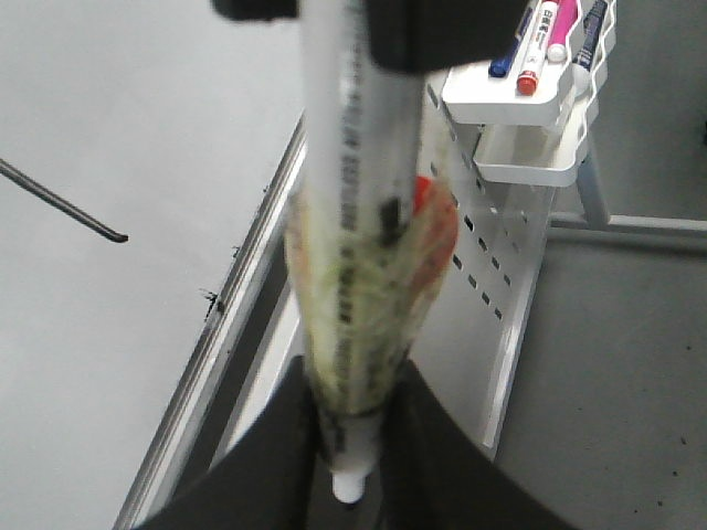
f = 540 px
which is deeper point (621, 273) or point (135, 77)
I'd go with point (621, 273).
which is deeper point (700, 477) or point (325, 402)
I'd go with point (700, 477).
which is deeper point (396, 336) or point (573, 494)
I'd go with point (573, 494).
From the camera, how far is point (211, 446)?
I'd say 256 mm.
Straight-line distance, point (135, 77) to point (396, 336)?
Looks like 164 mm.
